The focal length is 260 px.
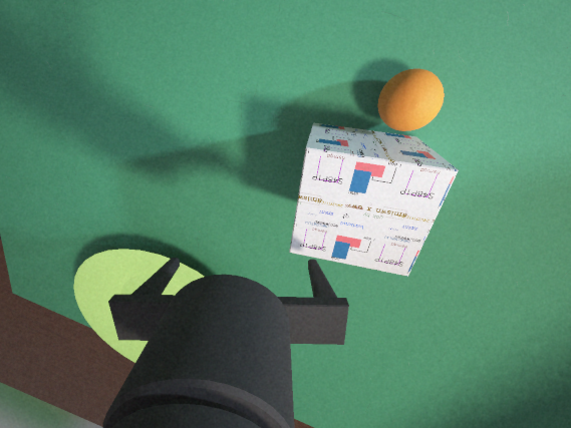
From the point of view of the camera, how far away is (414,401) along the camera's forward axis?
1.255 feet

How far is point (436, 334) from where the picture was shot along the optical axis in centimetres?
31.2

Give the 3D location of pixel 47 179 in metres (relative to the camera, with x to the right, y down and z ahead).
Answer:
(-0.281, -0.041, 0.286)

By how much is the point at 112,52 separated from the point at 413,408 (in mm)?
563

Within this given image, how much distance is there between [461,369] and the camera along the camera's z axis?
0.34 metres

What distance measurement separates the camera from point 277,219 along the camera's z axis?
0.27m

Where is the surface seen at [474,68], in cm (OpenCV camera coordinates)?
(12.9, -10.1, 18.1)

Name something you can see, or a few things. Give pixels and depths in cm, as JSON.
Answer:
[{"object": "box", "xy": [368, 197], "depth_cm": 15.6}, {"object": "ball", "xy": [410, 99], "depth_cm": 16.2}]

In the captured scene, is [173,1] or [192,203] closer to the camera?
[173,1]

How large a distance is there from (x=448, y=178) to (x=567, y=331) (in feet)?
0.91

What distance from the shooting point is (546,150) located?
0.660 ft

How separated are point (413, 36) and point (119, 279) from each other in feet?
1.36

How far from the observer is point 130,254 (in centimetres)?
29.5

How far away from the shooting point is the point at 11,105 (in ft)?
0.81

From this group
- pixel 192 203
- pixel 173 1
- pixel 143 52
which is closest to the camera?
pixel 173 1

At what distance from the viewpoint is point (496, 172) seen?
0.21 m

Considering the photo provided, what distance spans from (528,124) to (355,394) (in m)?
0.40

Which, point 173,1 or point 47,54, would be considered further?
point 47,54
